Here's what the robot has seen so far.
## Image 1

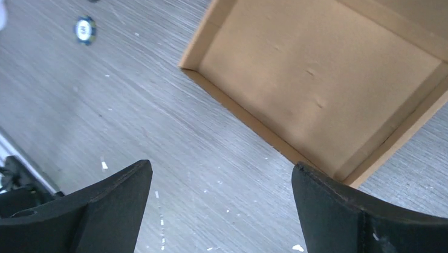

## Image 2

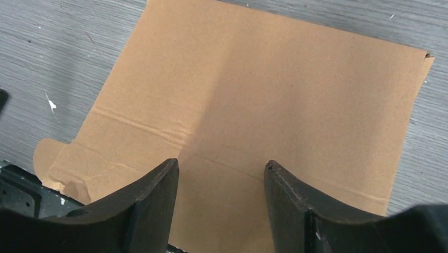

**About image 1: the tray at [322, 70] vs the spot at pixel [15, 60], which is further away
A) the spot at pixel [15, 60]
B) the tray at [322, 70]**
A

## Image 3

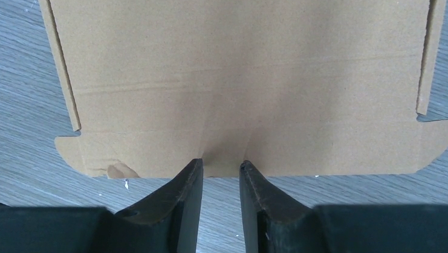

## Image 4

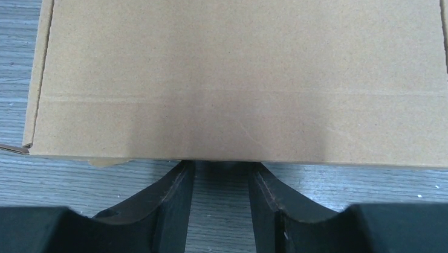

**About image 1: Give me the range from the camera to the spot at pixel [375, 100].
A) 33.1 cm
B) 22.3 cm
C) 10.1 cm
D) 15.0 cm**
B

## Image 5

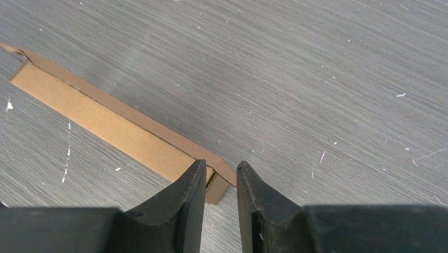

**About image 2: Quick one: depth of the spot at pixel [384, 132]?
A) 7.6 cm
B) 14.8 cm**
B

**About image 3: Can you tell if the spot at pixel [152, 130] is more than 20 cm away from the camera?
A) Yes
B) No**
B

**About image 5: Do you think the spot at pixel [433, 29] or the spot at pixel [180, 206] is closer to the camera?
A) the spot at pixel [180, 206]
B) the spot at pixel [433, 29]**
A

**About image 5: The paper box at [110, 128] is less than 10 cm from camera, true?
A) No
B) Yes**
A

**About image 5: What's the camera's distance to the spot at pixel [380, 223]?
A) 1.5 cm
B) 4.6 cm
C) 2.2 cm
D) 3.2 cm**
D

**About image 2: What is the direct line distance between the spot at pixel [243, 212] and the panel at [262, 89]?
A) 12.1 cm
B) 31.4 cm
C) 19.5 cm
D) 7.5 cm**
D

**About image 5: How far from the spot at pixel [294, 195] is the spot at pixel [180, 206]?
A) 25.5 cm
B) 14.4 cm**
A

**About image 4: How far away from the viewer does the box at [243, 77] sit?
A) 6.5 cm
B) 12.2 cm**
B

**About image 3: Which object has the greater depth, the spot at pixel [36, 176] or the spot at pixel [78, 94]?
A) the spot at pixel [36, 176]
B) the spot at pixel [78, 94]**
A

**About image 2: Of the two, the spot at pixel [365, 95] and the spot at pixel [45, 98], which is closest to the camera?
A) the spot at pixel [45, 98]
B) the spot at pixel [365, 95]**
B

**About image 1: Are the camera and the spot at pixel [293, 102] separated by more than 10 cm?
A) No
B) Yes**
B

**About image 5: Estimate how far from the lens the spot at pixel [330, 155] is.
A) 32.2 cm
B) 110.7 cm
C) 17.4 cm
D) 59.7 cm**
A

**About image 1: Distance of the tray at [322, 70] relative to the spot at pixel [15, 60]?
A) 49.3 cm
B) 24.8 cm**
A

